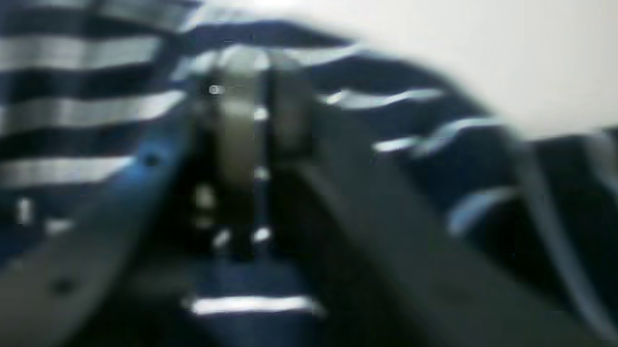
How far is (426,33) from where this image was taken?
0.210 metres

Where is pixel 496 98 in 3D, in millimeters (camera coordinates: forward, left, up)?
(200, -72, 30)

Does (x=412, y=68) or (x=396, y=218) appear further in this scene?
(x=412, y=68)

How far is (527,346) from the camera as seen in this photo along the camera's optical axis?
5.6 cm

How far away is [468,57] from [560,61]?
0.034m

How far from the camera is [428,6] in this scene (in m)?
0.213

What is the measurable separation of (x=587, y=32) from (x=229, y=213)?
0.178 meters

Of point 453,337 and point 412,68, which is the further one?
point 412,68

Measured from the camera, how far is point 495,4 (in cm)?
21.1

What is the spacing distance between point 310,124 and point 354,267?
1.22 inches

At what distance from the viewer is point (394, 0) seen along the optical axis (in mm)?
216

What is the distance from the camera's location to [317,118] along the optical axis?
3.72 inches

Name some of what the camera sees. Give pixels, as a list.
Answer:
- t-shirt [18, 98]

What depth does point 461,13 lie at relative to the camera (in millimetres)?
211

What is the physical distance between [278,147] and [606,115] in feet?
0.515

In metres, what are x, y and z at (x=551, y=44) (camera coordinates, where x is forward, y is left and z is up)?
(0.204, -0.096, 0.052)

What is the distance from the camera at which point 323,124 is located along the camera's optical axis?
9.4 cm
